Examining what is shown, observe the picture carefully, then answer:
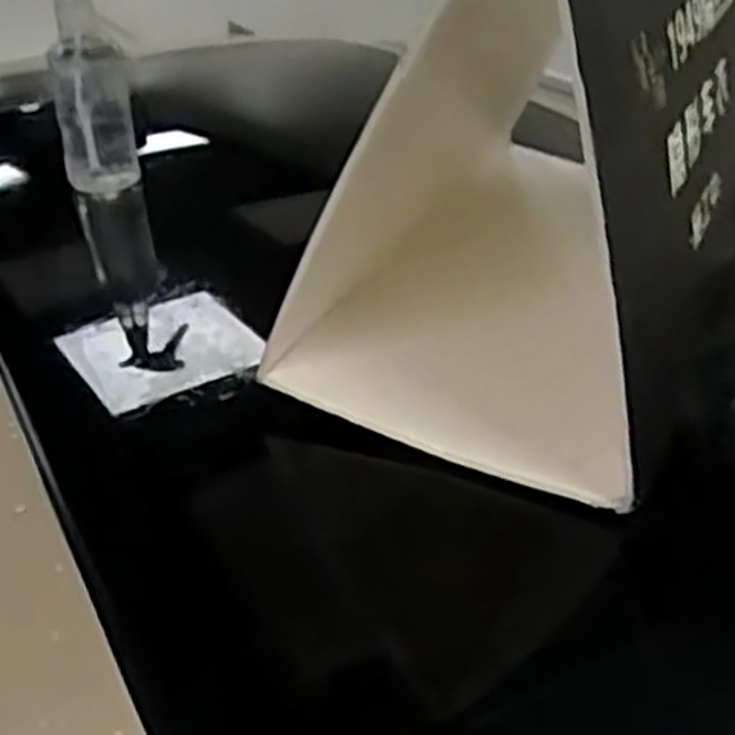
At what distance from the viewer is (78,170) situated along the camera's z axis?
1.270 metres

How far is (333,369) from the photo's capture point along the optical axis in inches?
32.99

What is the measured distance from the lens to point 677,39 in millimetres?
816

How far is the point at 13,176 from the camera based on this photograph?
1.905 meters

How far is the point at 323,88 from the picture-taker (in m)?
1.885

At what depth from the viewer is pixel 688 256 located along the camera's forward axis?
86.3 cm

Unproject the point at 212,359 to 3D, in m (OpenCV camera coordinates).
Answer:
(-0.269, -0.014, 1.716)

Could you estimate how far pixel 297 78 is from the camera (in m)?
1.829

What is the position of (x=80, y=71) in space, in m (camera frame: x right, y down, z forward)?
(-0.331, -0.339, 1.152)

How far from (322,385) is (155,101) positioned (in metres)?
1.054

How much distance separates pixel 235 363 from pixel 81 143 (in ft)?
1.936

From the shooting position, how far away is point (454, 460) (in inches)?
30.04

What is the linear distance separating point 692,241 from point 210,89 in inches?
43.92

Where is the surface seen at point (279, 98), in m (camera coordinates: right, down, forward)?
(-0.166, -0.495, 1.873)

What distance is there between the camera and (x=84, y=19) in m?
1.157
